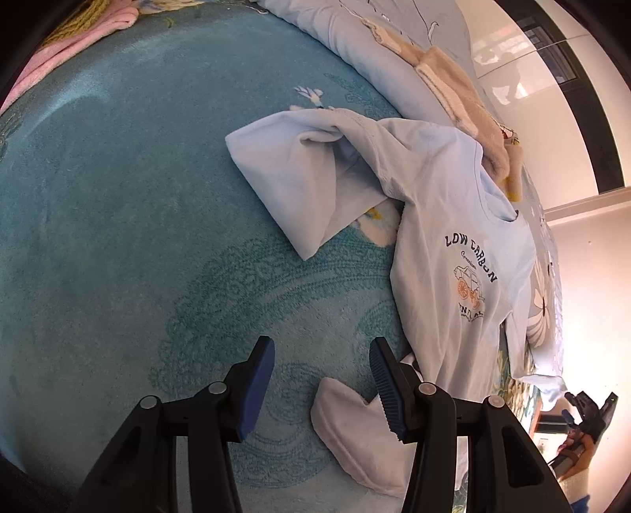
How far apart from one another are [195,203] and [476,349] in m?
0.326

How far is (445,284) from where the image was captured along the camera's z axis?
0.229 m

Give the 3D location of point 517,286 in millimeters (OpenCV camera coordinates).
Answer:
(365, 15, 336)

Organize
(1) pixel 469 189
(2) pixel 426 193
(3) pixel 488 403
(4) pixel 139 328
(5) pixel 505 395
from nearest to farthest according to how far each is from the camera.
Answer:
(3) pixel 488 403 < (4) pixel 139 328 < (2) pixel 426 193 < (1) pixel 469 189 < (5) pixel 505 395

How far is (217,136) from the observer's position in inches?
5.94

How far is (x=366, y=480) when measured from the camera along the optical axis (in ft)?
0.458

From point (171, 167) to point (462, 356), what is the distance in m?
0.343

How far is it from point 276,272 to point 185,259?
0.198 feet

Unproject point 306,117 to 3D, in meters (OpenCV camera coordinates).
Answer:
(-0.008, -0.100, 0.126)

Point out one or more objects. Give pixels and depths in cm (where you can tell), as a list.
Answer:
- beige garment (453, 87)
- shirt hem (355, 425): 14.6 cm
- teal plush blanket (118, 236): 10.9 cm
- light blue t-shirt (441, 220): 25.0 cm

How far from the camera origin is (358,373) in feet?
0.582

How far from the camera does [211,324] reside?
13.3cm

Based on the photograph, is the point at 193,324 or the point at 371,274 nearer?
the point at 193,324

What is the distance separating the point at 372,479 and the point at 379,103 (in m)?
0.417

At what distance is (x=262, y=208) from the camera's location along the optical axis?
0.532ft

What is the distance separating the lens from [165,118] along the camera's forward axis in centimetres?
12.9

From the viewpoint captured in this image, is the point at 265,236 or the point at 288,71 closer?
the point at 265,236

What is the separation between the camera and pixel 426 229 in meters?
0.235
